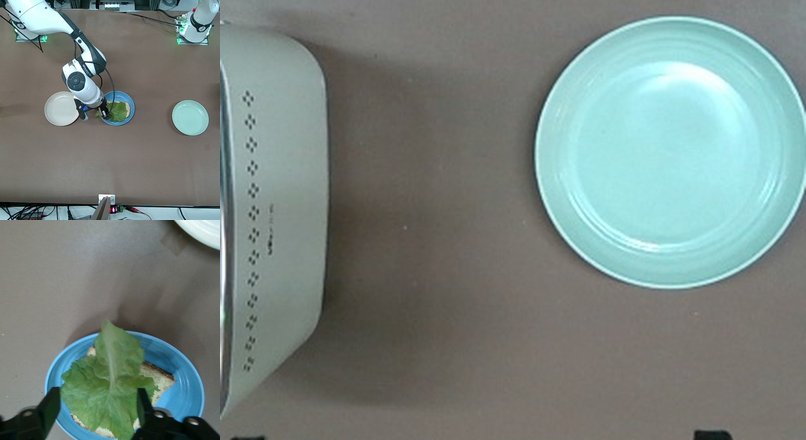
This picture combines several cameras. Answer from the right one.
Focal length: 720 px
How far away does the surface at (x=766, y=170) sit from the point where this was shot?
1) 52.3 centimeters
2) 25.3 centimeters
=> 1) 52.3 centimeters
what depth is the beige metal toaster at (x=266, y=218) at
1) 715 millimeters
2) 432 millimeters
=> 2) 432 millimeters
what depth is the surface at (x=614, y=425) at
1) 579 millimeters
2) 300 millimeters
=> 1) 579 millimeters
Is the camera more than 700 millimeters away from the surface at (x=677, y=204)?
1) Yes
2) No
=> 2) No
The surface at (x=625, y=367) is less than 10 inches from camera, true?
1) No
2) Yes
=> 1) No
